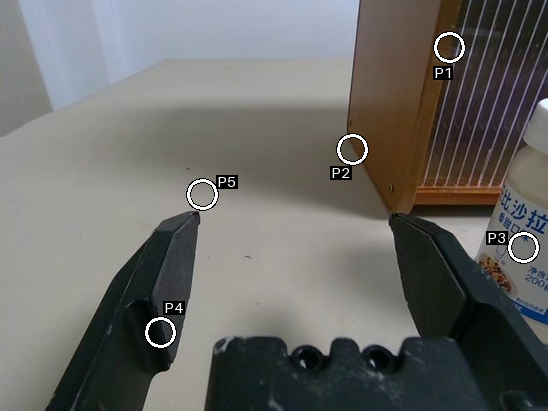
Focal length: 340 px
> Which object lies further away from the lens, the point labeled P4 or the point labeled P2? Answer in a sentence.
It's the point labeled P2.
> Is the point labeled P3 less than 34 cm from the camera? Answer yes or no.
yes
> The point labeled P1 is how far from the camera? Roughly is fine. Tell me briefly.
Looks like 18 cm.
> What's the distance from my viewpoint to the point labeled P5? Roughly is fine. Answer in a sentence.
It's 26 cm away.
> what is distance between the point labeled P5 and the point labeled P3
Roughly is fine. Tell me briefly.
Approximately 20 cm.
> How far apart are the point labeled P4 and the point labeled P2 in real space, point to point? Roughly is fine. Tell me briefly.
Somewhere around 29 cm.
